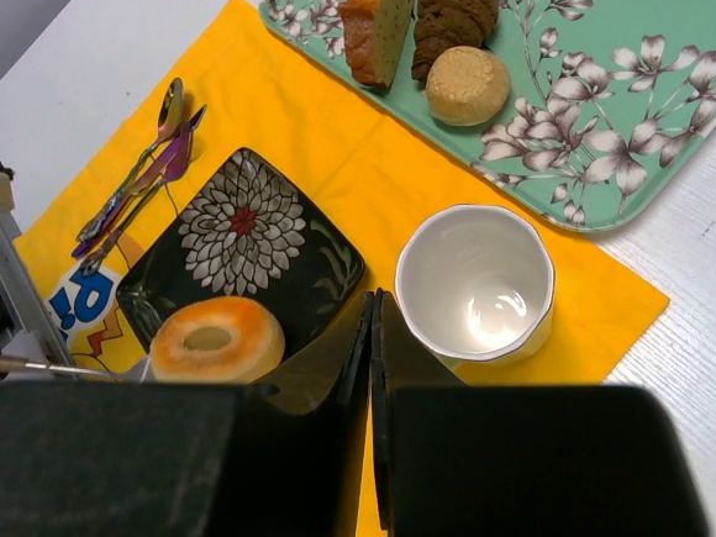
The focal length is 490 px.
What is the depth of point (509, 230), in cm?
26.3
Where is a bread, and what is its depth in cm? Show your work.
Position in the image: (467, 89)
Opposite edges: (429, 76), (506, 99)
Span in the image = √((506 - 429)² + (99 - 76)²) = 80 px
True span ≈ 6.3 cm
Distance = focal length × true span / span in the image = 490 × 6.3 / 80 = 38.6 cm
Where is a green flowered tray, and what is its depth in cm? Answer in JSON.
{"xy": [630, 56], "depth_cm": 37.1}
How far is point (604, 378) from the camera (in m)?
0.312
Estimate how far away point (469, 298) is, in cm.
34.2
